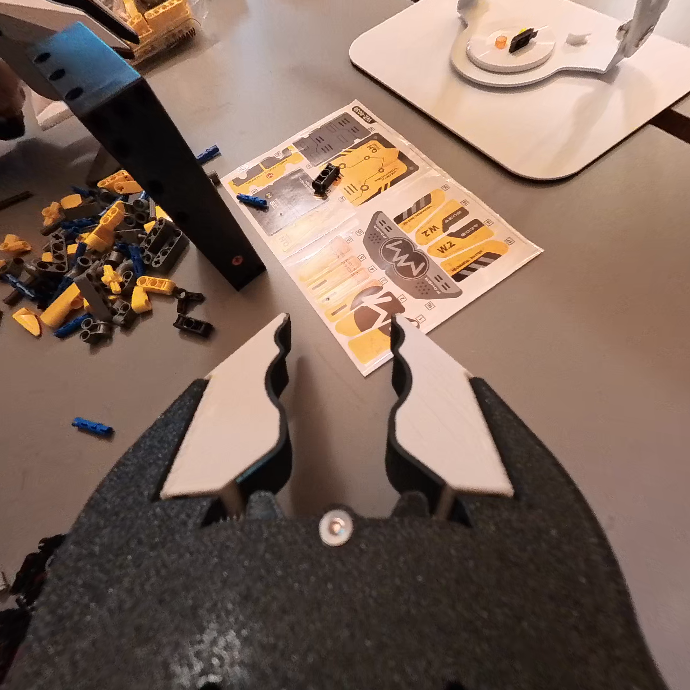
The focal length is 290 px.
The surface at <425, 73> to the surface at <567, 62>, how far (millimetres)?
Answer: 100 millimetres.
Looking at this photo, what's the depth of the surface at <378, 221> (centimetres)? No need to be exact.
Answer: 19 centimetres.
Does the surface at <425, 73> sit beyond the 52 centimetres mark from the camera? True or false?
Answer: False.
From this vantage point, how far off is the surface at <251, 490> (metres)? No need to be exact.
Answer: 0.07 metres.
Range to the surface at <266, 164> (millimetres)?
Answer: 223 millimetres.
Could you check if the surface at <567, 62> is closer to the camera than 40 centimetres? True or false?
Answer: True.
